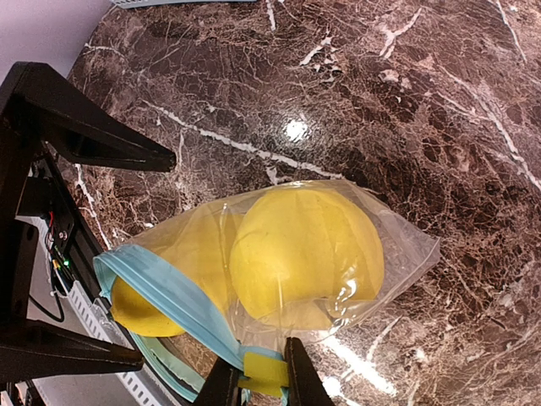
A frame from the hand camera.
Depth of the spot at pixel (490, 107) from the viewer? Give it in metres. Around 0.171 metres.
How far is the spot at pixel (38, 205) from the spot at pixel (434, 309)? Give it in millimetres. roughly 507 millimetres
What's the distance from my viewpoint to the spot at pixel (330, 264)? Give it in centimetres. Roughly 11.0 centimetres.
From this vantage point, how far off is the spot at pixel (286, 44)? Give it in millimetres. The camera is 245 millimetres from the spot at pixel (286, 44).
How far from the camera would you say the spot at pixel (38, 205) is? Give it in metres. About 0.352 metres from the camera.
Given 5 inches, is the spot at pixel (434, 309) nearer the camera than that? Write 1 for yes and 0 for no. 0
